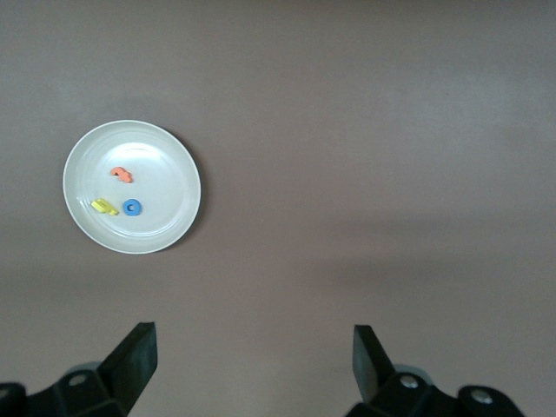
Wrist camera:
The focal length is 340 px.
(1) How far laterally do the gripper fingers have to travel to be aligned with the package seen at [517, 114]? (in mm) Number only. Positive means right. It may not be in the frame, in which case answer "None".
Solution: None
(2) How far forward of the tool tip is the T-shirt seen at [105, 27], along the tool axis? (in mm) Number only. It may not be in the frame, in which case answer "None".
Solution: None
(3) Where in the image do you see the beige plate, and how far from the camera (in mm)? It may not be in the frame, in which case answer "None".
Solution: [177, 226], 513 mm
